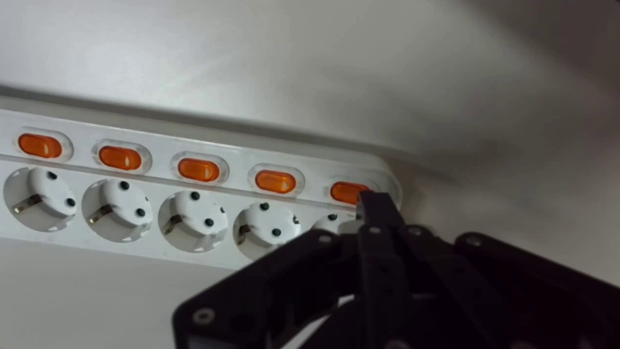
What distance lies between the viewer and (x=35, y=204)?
21.6 cm

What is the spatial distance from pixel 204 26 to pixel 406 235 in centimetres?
16.2

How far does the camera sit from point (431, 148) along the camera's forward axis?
231 millimetres

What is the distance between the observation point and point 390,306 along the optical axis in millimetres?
82

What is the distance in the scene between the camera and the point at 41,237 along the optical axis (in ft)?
0.69

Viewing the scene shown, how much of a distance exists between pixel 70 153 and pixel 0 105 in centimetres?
4.5

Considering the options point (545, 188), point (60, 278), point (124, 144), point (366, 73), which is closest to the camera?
point (124, 144)

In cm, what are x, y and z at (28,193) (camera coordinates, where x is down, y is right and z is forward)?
(1.1, -16.7, 21.4)

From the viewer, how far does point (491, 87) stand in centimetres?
21.7

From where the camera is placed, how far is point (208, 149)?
0.636 feet

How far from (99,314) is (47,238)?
96 mm

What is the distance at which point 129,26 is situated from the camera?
206 mm

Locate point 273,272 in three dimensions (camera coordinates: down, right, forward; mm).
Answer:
(28, -10, 102)

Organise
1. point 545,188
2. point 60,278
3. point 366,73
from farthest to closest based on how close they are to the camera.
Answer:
point 60,278 → point 545,188 → point 366,73

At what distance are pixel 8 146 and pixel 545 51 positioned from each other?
30.6 cm

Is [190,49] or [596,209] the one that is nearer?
[190,49]

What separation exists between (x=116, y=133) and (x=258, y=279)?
13.8 centimetres

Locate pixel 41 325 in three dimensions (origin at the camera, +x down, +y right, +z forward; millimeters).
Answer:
(116, -207, 277)

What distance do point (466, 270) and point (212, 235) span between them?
164 millimetres

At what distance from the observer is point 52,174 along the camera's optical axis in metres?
0.22

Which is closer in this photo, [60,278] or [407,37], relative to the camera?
[407,37]

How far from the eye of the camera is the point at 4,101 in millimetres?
203

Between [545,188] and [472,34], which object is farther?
[545,188]
